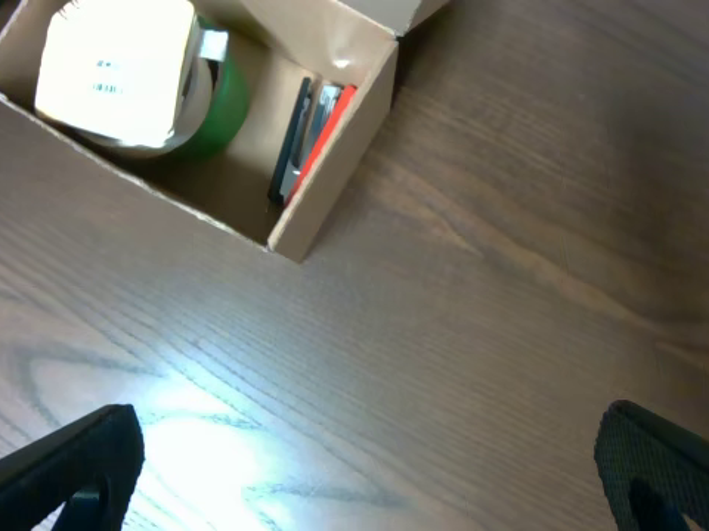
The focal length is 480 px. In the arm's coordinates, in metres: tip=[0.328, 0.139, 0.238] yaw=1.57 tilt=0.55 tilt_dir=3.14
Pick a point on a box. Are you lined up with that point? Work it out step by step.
Box: pixel (300, 37)
Where the gripper would land: (367, 355)
Gap right in the picture ≈ -0.045 m
Gap up in the picture ≈ 0.208 m
Picture right, in the arm's axes = (cos(yaw), sin(yaw)) = (cos(1.57), sin(1.57)) = (0.001, 1.000)
Picture up, in the arm's axes = (-sin(yaw), cos(yaw)) = (-1.000, 0.001)
Move = gap right · picture right + gap up · picture up = -0.045 · (0.001, 1.000) + 0.208 · (-1.000, 0.001) = (-0.208, -0.045) m
Goal = tip + move = (0.328, 0.139) + (-0.208, -0.045) = (0.120, 0.094) m
Distance to move = √((-0.208)² + (-0.045)²) = 0.213 m
Lined up (within 0.02 m)? 0.213 ≥ 0.02, so no
